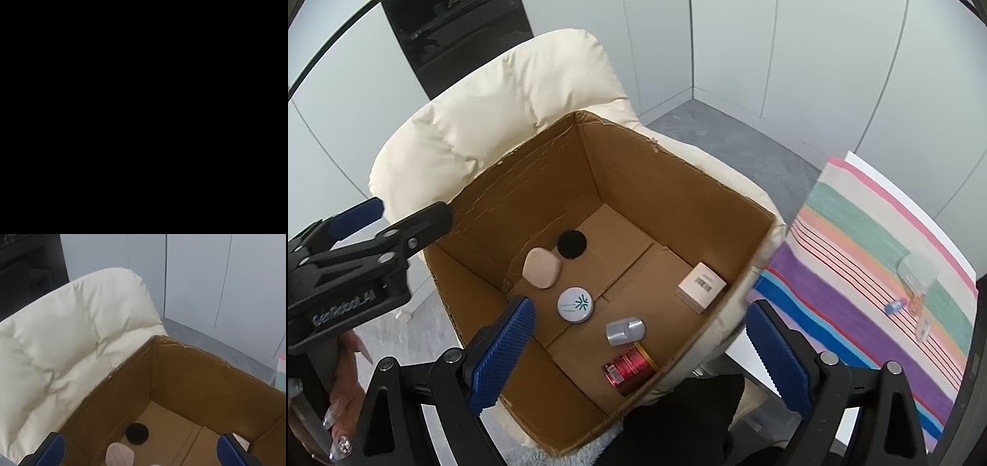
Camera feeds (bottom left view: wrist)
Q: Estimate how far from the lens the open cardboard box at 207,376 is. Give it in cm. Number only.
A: 33.8
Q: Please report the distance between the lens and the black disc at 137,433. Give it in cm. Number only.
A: 41.4
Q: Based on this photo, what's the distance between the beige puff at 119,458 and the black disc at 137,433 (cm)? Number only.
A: 7.5
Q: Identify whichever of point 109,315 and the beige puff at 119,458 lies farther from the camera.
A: point 109,315
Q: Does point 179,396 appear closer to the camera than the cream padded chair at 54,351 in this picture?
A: No
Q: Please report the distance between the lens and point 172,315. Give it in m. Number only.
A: 1.496
